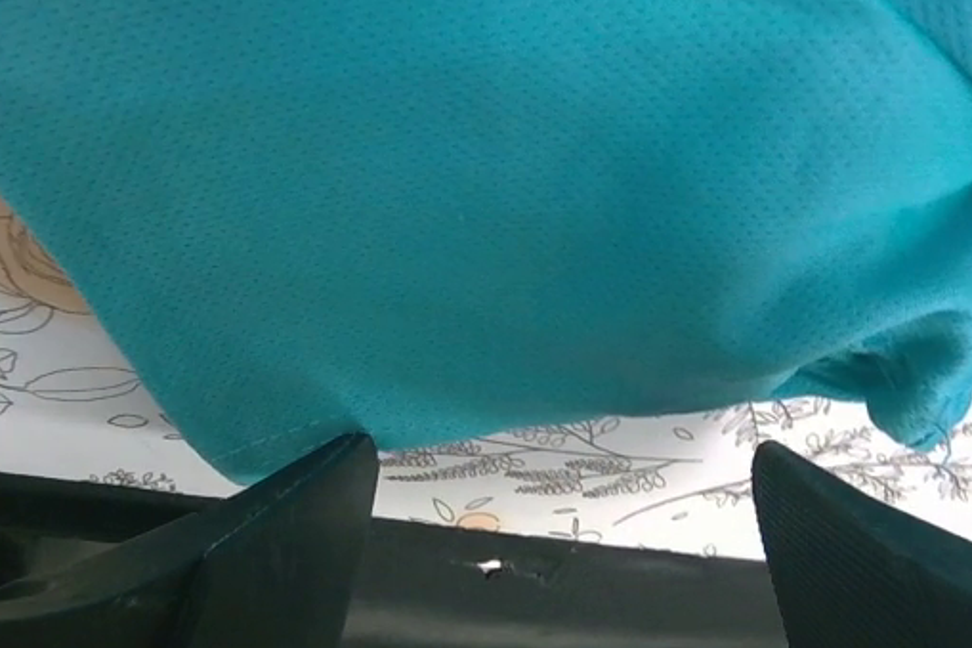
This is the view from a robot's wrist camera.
The bunched teal sleeve located at (541, 150) is located 68mm from the end effector's fingertips.
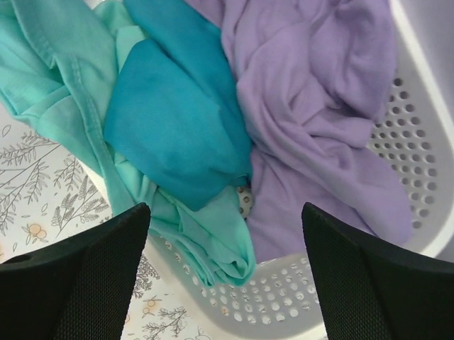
The teal t-shirt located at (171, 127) is located 69mm from the end effector's fingertips.
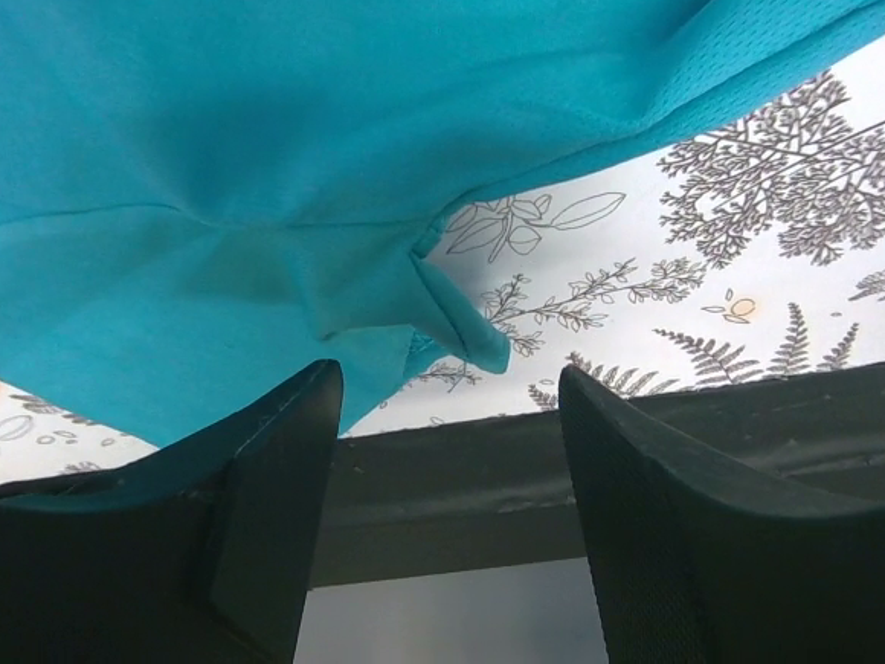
The dark rail located at (463, 519) is located 143mm from the end effector's fingertips.
